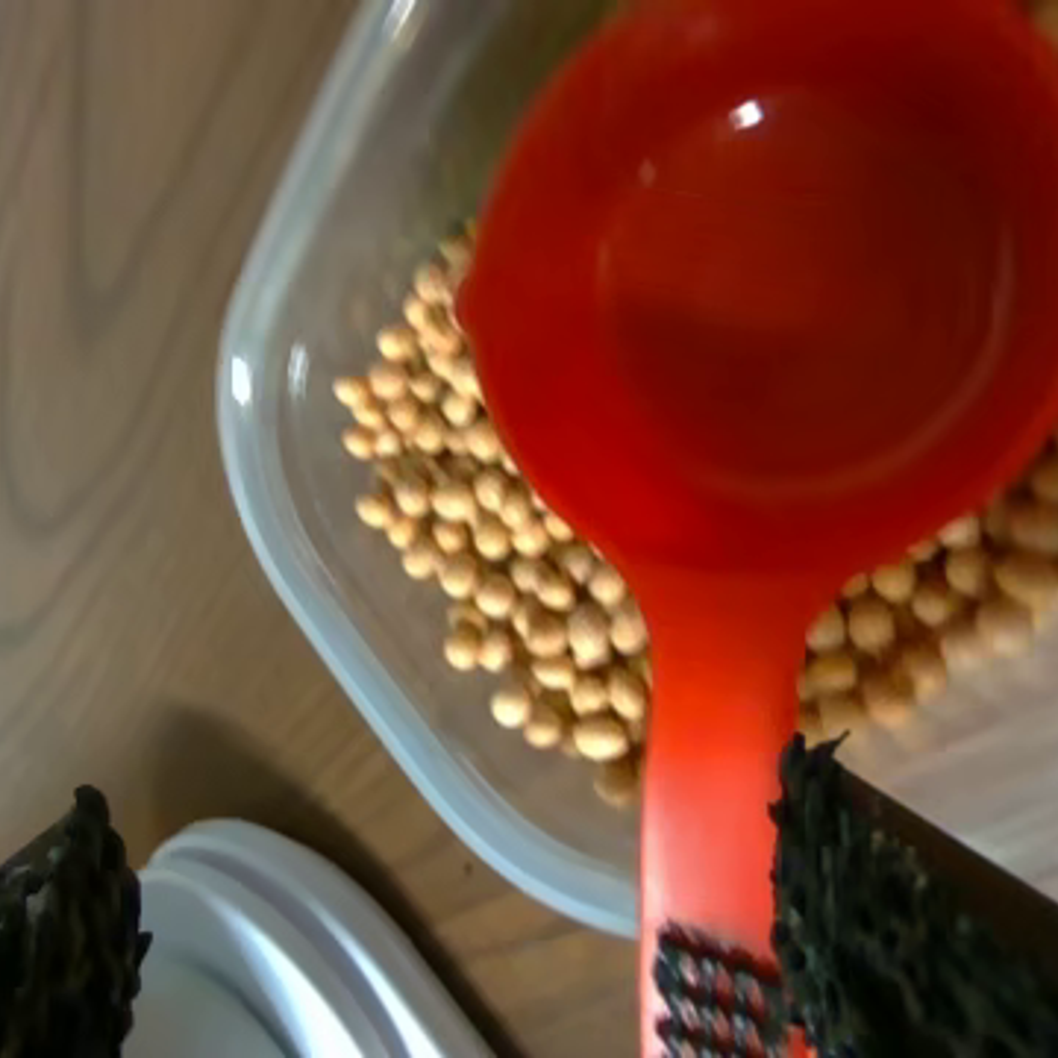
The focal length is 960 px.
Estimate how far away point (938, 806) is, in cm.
10.7
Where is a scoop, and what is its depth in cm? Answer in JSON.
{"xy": [812, 251], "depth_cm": 11.1}
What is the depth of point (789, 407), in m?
0.114
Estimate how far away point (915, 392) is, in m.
0.107
